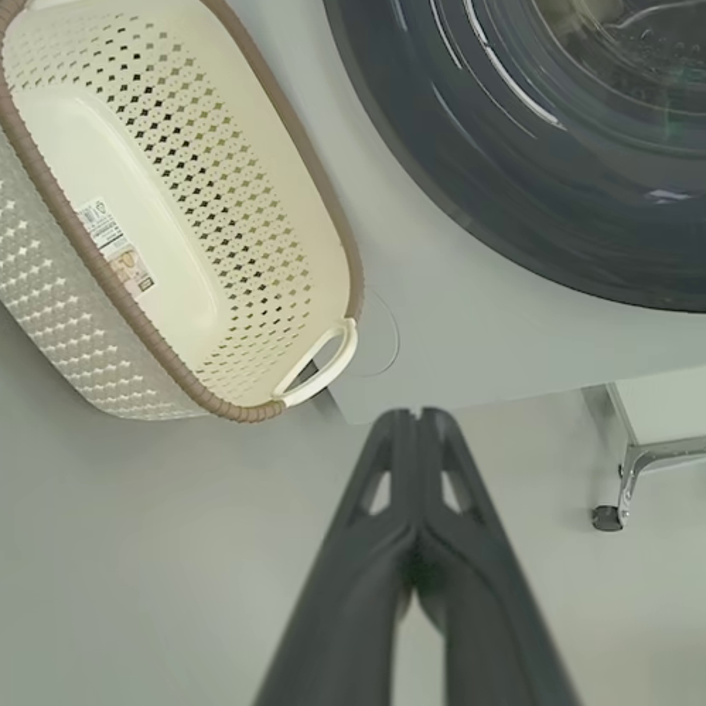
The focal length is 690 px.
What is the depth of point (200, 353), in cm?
58.7
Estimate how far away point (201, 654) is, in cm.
52.4
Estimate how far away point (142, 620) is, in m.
0.492
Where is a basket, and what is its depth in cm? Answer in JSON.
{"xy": [123, 170], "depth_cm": 57.2}
